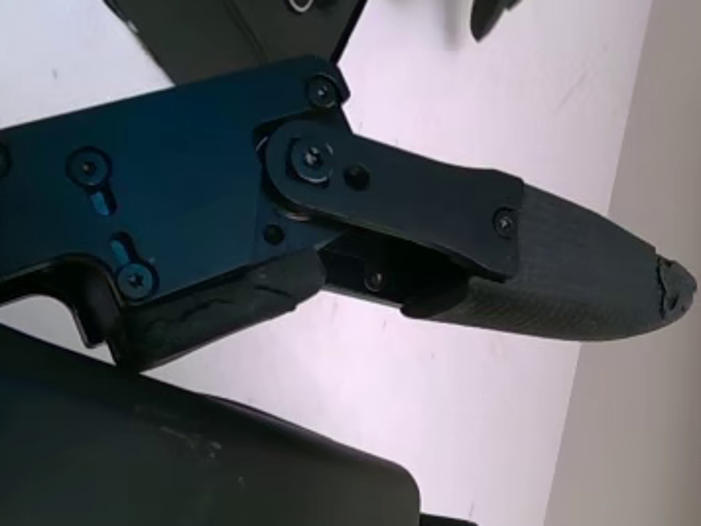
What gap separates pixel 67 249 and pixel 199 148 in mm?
18

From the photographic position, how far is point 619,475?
663 millimetres

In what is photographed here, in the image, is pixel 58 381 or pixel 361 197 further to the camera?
pixel 361 197

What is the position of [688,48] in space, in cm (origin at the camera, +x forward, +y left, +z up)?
(81.4, -35.8, 22.8)

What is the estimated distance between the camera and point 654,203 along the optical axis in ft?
2.587

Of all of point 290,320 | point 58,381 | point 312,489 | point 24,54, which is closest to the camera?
point 58,381

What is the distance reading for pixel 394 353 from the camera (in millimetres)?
379

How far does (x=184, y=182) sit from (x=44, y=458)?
34 mm

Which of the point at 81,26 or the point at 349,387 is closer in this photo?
the point at 81,26

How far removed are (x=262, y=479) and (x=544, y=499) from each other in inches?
22.75

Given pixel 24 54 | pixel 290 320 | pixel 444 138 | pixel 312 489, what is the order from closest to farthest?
pixel 312 489 → pixel 24 54 → pixel 290 320 → pixel 444 138

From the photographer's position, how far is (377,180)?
91 millimetres

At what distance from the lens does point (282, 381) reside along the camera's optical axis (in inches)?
11.88

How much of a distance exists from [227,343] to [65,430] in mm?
212

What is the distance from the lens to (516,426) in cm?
53.7

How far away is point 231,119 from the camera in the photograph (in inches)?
3.41

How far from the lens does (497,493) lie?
0.514 meters

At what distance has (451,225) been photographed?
3.73 inches

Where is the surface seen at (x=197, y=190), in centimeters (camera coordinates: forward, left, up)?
(8.3, 1.6, 0.8)

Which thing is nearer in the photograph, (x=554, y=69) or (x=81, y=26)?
(x=81, y=26)

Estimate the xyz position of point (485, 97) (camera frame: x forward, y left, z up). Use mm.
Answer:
(456, -79, 97)

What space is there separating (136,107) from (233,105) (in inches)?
0.42
